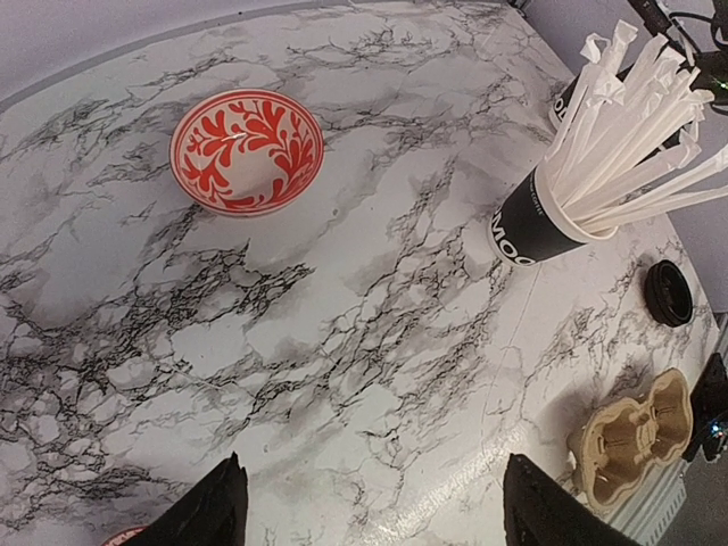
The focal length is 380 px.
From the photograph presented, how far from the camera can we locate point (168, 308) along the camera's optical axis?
26.5 cm

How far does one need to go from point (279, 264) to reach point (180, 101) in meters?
0.198

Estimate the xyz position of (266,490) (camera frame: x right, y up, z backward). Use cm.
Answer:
(-7.7, -15.4, -24.6)

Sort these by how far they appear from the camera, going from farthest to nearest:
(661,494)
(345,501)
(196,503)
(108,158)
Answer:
(661,494)
(108,158)
(345,501)
(196,503)

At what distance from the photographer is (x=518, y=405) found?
321 millimetres

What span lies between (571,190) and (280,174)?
0.228 m

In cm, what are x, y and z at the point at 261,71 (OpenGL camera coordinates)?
(-11.5, 22.0, -35.1)

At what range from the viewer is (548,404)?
331mm

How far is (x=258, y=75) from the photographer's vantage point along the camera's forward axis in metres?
0.349

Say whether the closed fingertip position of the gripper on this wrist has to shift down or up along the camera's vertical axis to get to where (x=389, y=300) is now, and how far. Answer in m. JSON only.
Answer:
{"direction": "up", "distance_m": 0.037}

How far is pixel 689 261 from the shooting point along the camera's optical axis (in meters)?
0.485

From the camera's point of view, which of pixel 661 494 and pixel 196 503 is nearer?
pixel 196 503

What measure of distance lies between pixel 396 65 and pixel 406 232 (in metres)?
0.222

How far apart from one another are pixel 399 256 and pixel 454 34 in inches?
14.51

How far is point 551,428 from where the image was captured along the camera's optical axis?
32.4 cm

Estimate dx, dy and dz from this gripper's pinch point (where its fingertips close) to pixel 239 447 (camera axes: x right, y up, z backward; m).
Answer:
(-0.097, -0.068, -0.158)

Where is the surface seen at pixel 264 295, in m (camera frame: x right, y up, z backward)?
(-0.082, -0.011, -0.289)

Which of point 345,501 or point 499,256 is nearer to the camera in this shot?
point 345,501

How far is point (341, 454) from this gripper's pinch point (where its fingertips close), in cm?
19.4

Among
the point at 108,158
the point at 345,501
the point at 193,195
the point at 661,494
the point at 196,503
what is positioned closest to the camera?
the point at 196,503

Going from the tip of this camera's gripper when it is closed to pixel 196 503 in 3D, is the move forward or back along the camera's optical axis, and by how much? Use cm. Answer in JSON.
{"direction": "back", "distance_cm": 2.5}

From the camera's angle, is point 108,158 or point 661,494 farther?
point 661,494

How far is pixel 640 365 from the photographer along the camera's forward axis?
0.383m

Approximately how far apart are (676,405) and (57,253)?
0.660 m

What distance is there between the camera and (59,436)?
21.0 centimetres

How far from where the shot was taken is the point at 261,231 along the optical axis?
303mm

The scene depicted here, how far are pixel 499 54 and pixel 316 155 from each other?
1.292 ft
